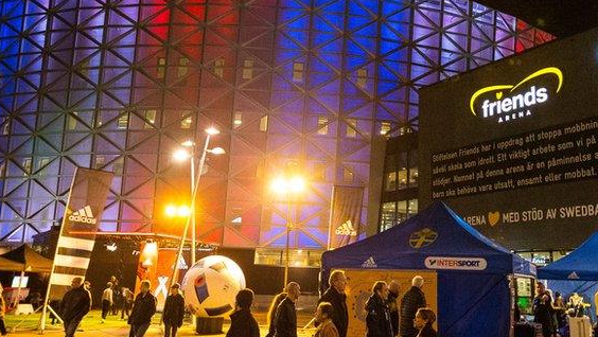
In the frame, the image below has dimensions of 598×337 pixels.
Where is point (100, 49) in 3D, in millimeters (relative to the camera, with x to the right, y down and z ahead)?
(-15077, -9297, 45164)

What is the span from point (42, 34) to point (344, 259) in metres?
43.9

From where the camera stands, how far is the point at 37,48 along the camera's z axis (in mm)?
47399

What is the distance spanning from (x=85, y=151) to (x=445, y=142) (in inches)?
1066

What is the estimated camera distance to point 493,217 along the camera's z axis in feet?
89.1

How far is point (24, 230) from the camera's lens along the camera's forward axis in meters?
44.3

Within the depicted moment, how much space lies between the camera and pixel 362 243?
11702mm

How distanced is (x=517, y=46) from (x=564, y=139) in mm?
22664

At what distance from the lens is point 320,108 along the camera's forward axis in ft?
138

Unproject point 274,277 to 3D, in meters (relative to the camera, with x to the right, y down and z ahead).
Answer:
(-1.57, 7.49, 39.66)

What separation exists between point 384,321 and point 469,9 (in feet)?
136

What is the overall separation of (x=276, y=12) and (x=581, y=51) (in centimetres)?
2523

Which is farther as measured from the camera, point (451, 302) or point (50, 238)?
point (50, 238)

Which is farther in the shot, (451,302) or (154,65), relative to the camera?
(154,65)

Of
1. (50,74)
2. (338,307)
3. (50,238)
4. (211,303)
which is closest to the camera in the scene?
(338,307)

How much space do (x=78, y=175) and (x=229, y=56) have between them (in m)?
23.3

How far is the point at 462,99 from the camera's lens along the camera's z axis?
1184 inches

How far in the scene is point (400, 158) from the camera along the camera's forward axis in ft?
125

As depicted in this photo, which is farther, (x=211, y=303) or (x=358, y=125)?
(x=358, y=125)

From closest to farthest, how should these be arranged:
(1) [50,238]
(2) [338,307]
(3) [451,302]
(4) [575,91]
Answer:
(2) [338,307], (3) [451,302], (4) [575,91], (1) [50,238]

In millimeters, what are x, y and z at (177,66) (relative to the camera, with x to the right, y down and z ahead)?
(-8964, -7782, 43293)

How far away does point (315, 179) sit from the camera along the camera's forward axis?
41.0 meters

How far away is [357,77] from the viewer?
4253 centimetres
